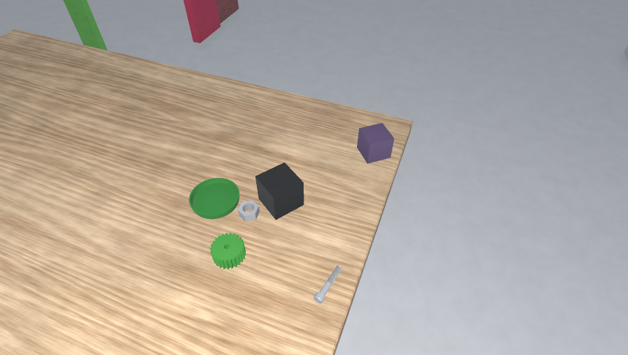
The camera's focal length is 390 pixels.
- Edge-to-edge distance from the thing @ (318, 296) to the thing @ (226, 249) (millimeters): 104
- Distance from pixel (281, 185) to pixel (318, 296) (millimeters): 155
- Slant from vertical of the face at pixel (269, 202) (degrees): 0
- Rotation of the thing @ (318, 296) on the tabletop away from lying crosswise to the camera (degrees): 58
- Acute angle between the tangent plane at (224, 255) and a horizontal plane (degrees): 1
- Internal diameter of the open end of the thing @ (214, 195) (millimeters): 68
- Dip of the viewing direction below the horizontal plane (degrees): 46
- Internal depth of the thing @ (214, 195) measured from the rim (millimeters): 8
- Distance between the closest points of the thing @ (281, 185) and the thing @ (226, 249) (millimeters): 59
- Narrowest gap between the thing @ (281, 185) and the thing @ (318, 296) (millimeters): 110
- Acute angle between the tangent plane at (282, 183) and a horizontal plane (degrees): 0
